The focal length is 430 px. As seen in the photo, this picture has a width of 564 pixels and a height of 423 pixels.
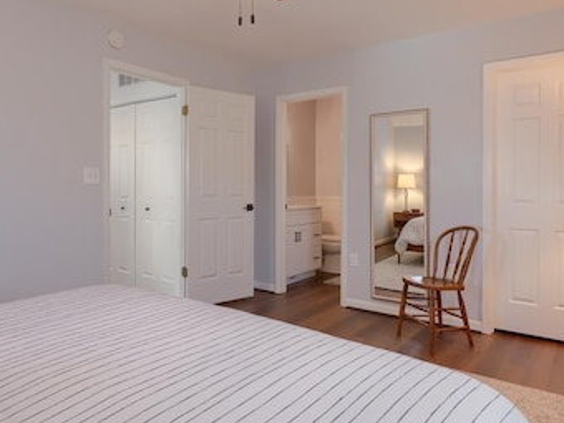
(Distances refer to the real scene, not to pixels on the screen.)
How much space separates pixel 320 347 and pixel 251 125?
10.6 ft

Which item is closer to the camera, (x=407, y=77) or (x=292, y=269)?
(x=407, y=77)

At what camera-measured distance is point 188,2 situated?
2809mm

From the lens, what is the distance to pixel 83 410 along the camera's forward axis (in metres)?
0.92

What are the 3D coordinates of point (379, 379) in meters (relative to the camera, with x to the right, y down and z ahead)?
(0.23, 0.41, 1.09)

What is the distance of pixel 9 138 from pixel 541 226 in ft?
12.1

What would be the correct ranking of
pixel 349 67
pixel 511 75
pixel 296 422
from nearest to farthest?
pixel 296 422 < pixel 511 75 < pixel 349 67

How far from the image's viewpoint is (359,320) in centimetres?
365

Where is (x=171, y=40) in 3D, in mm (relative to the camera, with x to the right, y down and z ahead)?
(-941, -1450, 3518)

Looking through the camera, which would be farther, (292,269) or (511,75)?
(292,269)

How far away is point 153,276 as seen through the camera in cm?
408

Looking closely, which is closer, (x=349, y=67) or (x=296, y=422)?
(x=296, y=422)

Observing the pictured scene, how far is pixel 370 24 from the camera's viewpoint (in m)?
3.23

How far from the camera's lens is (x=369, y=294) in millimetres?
3918

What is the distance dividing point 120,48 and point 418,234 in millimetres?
2803

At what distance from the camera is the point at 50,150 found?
9.15 ft

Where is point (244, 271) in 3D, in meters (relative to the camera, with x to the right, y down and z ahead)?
(-0.38, 0.58, 4.24)

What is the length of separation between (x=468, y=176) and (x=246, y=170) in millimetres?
1973

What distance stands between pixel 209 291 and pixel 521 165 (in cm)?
273

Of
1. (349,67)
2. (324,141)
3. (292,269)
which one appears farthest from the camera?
(324,141)

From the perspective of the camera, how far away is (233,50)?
3896 mm

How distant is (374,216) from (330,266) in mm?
1788

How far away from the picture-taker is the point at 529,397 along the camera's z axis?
236 cm
